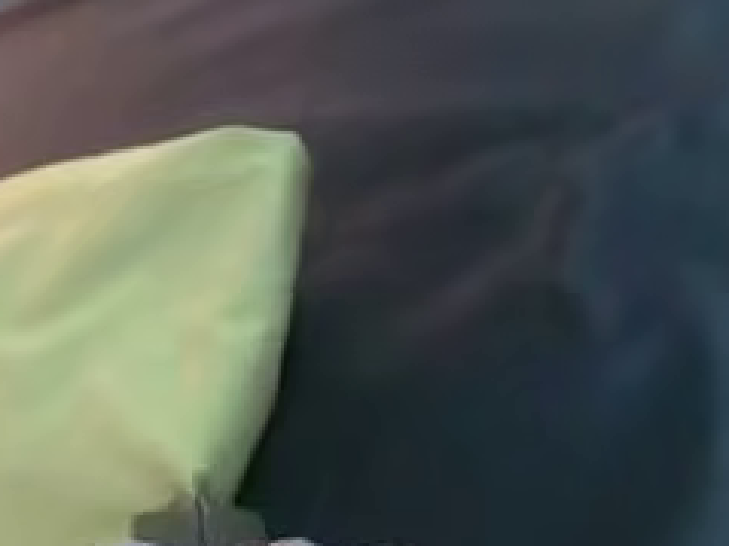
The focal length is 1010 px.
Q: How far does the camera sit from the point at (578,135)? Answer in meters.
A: 0.30 meters
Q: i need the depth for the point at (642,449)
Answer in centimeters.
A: 22 centimeters
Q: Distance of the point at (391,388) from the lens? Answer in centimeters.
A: 26 centimeters
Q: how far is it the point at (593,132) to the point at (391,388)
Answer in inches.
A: 4 inches
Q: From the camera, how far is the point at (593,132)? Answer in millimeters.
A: 297 millimeters
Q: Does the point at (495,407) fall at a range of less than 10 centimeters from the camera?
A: nope
